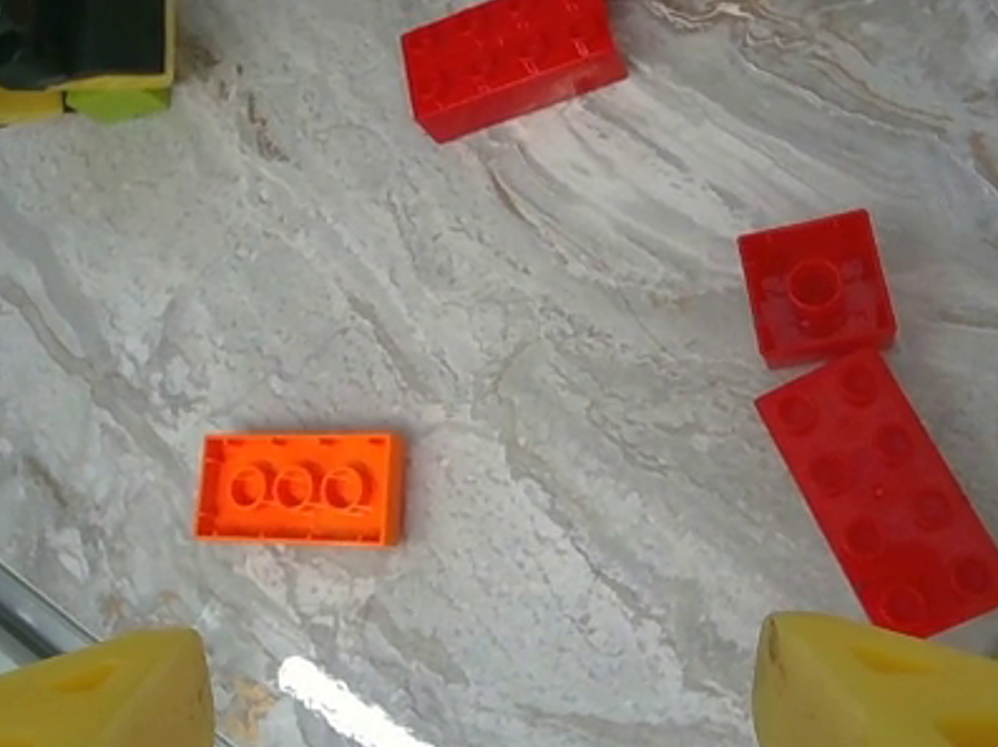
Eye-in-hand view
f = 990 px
[request] Which should be considered farther from the gripper's fingertips, the orange rectangular brick @ (x=305, y=489) or the red square brick @ (x=818, y=287)?
A: the orange rectangular brick
B: the red square brick
[reply] A
[request] which direction does the orange rectangular brick @ (x=305, y=489) need to be dragged to reach the red oblong brick @ (x=886, y=489), right or left?
A: left
B: right
[reply] B
[request] Would a 5 centimetres advance along the gripper axis move the fingertips beyond the level of the red oblong brick @ (x=886, y=489)?
A: No
B: Yes
[reply] A
